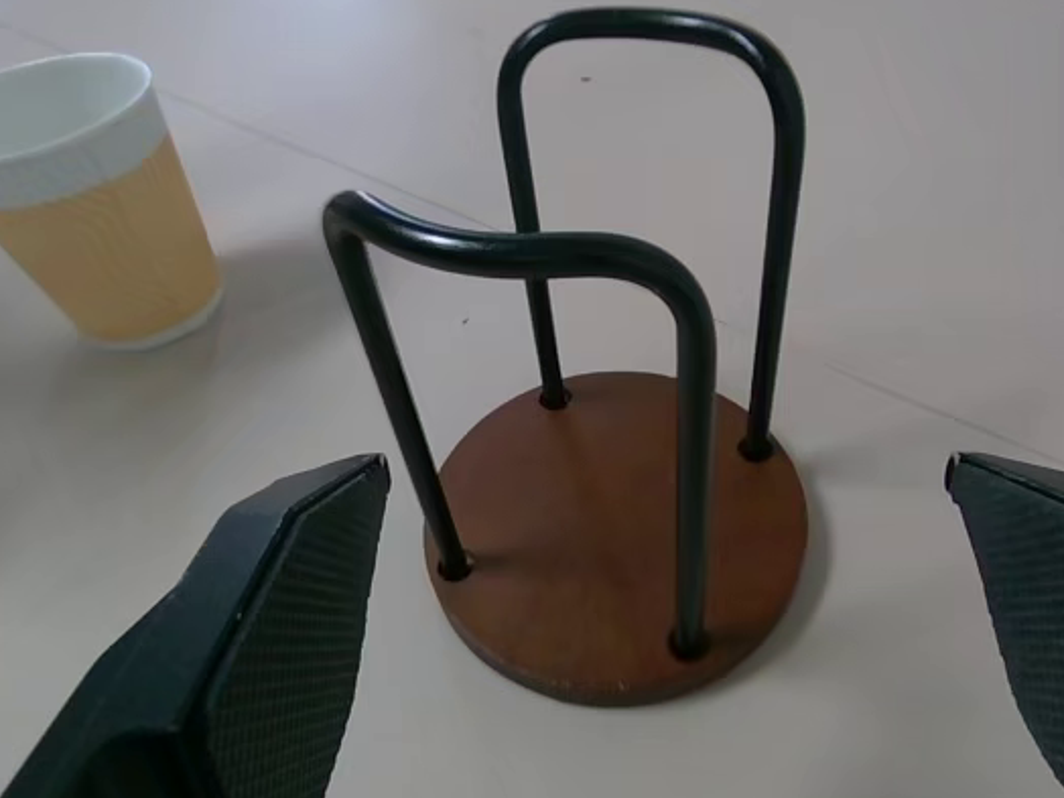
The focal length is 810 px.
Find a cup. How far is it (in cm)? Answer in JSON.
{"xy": [61, 157], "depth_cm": 24.1}
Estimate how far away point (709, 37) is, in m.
0.15
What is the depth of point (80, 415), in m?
0.28
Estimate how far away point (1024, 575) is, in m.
0.09
